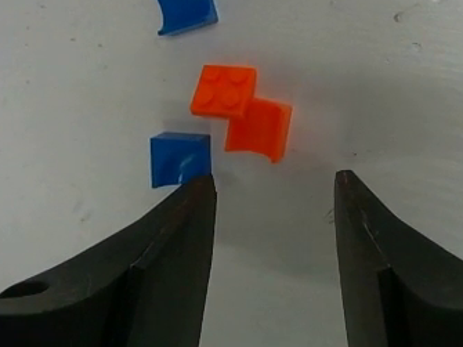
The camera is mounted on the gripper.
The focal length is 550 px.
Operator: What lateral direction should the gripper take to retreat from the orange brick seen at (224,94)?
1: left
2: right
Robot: 2
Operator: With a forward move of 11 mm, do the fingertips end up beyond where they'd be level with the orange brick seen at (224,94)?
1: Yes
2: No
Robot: 2
